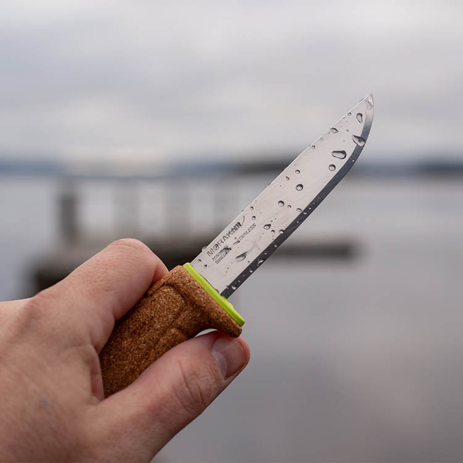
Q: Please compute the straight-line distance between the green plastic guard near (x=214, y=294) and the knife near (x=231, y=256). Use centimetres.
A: Estimated: 1.6 cm.
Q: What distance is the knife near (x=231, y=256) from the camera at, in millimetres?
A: Maybe 262 mm.
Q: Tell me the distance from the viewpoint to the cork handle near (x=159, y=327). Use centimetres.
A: Roughly 25.3 cm from the viewpoint.
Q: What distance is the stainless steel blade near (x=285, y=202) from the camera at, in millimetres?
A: Depth: 262 mm.
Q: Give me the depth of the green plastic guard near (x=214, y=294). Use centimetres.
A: Maybe 25.6 cm.
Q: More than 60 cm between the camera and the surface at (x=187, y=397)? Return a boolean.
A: false
